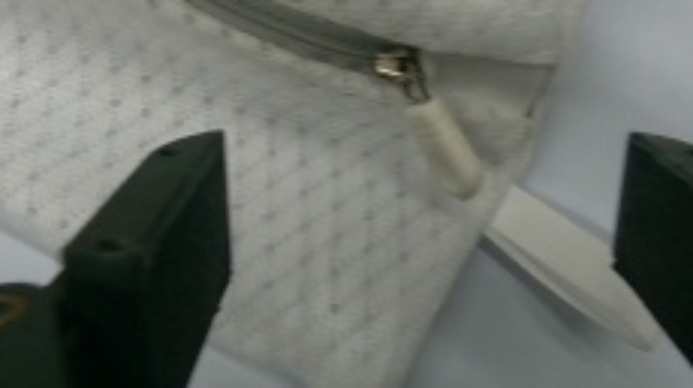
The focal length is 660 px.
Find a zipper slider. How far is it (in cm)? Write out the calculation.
Position in the image: (453, 160)
Opposite edges: (390, 49), (472, 196)
Size in pixels = sqrt((472 - 390)^2 + (196 - 49)^2) = 168 px
True size: about 3.4 cm
Distance from the camera = focal length * true size / size in pixels = 660 * 3.4 / 168 = 13.4 cm
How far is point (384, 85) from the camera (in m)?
0.13
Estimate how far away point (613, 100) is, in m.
0.14
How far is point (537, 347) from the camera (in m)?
0.13
